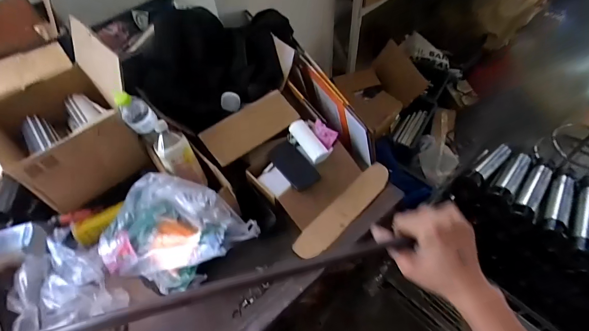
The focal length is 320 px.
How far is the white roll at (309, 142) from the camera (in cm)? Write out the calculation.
Edge pixels: (291, 122), (323, 161)
True span ~ 13.8 cm
Apparent span = sqrt((323 - 291)**2 + (161 - 122)**2) = 50 px
Depth = focal length * true span / apparent span = 320 * 13.8 / 50 = 88.3 cm
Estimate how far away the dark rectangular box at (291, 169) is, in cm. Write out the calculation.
Edge pixels: (275, 146), (311, 186)
True span ~ 14.8 cm
Apparent span = sqrt((311 - 275)**2 + (186 - 146)**2) = 54 px
Depth = focal length * true span / apparent span = 320 * 14.8 / 54 = 87.7 cm
